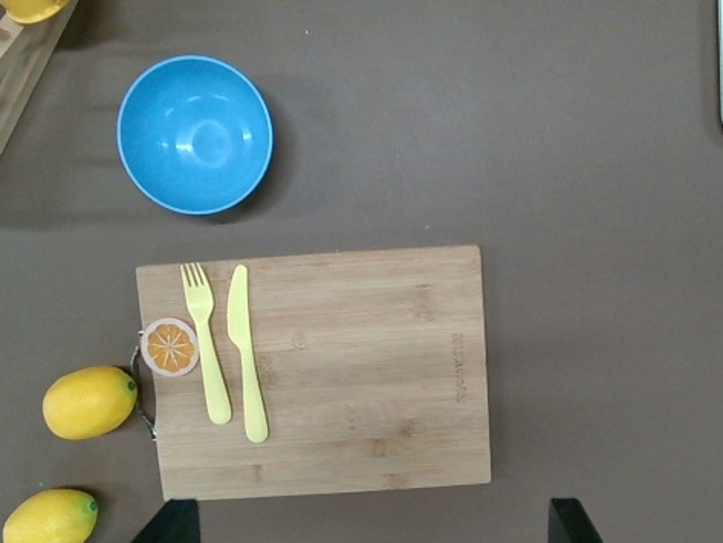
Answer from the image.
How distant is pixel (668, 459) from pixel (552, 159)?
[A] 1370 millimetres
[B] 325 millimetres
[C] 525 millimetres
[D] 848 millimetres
B

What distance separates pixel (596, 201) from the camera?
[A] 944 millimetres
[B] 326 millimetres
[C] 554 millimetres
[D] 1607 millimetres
C

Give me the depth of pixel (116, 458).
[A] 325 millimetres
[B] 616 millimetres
B

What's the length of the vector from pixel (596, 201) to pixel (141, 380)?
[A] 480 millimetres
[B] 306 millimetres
A

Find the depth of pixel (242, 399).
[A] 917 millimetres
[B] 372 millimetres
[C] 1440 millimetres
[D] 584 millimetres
D

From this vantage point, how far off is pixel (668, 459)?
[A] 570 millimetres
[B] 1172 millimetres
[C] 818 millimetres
A

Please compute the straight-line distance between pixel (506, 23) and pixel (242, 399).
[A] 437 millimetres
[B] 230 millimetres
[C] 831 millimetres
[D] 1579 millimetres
A

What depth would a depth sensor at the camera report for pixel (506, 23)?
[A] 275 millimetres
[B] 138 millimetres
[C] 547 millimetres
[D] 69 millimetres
C

